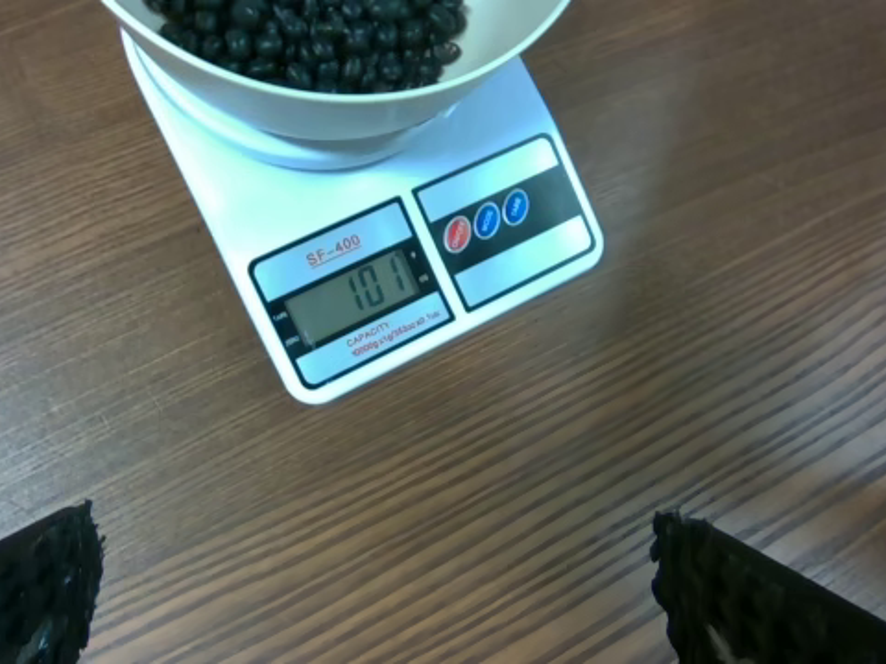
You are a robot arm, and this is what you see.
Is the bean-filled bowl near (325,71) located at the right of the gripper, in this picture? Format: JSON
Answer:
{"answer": false}
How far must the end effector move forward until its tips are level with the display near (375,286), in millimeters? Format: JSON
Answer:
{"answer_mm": 154}
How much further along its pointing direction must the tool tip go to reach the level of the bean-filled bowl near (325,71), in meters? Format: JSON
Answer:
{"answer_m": 0.154}
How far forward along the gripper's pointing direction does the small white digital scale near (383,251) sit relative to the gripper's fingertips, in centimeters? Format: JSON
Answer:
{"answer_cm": 16.1}
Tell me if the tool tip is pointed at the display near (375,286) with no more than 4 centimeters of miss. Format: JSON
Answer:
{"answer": true}
